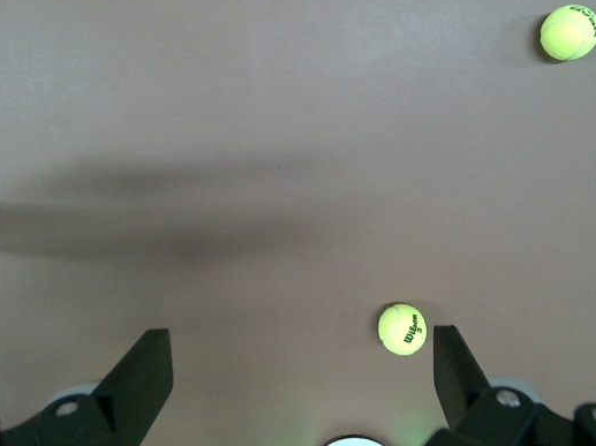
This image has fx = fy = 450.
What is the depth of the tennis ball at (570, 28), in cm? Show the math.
Actual span ≈ 6.4 cm
Edges: (570, 5), (570, 59)
Apparent span = 59 − 5 = 54 px
Depth = focal length × actual span ÷ apparent span = 450 × 6.4 ÷ 54 = 53.3 cm
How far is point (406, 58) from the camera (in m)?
0.597
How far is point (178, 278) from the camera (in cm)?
66.4
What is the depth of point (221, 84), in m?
0.608
